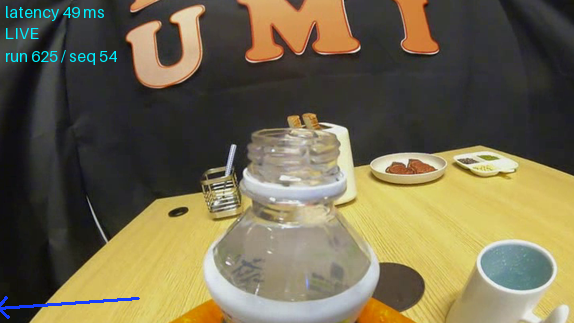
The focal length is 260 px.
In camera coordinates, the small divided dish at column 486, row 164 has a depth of 52 cm.
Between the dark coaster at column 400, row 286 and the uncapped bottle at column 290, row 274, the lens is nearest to the uncapped bottle.
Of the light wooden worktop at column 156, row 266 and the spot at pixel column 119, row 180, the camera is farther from the spot at pixel column 119, row 180.
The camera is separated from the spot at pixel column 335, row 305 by 7 cm.
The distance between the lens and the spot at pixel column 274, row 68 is 71 cm.
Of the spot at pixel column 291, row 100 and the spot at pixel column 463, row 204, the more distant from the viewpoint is the spot at pixel column 291, row 100.
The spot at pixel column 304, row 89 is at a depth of 72 cm.
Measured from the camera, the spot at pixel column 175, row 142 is 73 cm away.
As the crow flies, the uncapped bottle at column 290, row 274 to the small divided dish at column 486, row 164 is 68 cm.
